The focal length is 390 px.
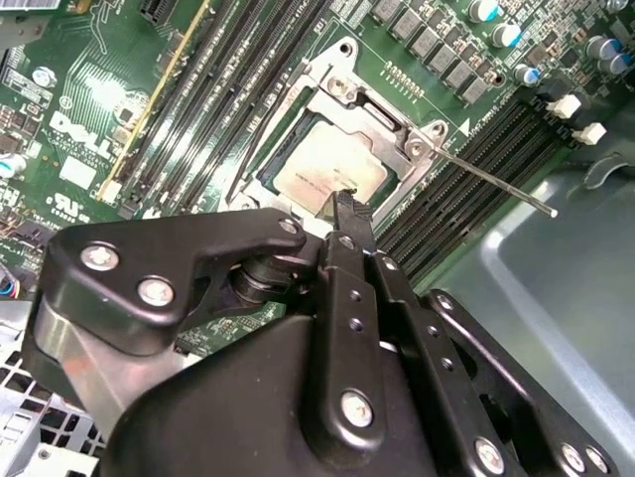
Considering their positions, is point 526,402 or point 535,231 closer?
point 526,402

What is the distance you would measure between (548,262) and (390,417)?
0.14 m

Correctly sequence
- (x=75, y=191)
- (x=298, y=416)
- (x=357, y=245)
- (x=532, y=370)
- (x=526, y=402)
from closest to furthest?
(x=298, y=416) → (x=526, y=402) → (x=357, y=245) → (x=532, y=370) → (x=75, y=191)

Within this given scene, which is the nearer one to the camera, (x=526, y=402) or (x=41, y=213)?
(x=526, y=402)

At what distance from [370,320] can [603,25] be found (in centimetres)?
16.9

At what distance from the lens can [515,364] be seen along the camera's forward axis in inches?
4.18

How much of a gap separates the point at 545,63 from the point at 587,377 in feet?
0.42

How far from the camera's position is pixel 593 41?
16.5 centimetres

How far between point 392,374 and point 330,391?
26 mm

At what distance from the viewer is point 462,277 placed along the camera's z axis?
0.698ft

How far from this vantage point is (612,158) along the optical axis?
0.17m

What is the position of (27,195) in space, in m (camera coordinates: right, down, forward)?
(-0.136, -0.019, 0.184)

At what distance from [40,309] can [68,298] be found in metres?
0.01

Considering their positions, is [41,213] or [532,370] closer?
[532,370]

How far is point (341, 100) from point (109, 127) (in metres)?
0.10

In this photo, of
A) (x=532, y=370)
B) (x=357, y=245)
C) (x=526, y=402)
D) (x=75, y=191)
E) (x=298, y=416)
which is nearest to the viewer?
(x=298, y=416)

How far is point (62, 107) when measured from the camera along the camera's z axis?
0.542 ft

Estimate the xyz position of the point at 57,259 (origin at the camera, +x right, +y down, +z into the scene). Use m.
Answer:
(-0.045, 0.004, 0.068)

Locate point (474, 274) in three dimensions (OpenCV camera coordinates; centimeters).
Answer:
(8.4, 2.1, 20.7)

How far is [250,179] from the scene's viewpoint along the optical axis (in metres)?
0.18

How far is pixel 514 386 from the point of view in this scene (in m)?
0.10

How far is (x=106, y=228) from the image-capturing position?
79 millimetres

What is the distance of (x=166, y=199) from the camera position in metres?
0.19
